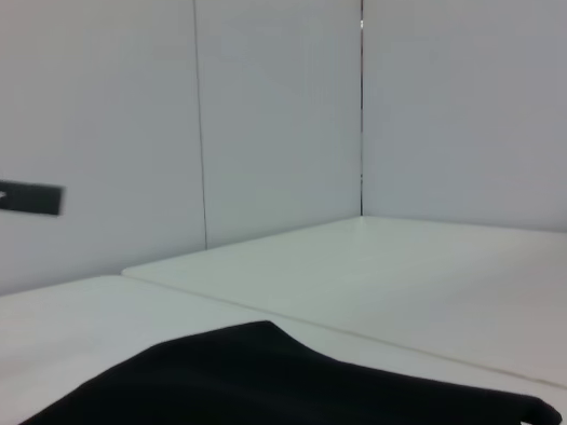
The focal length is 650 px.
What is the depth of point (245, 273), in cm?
88.3
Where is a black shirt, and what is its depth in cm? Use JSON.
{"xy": [285, 414], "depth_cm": 43.8}
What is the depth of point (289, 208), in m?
1.19
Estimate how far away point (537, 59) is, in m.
1.02
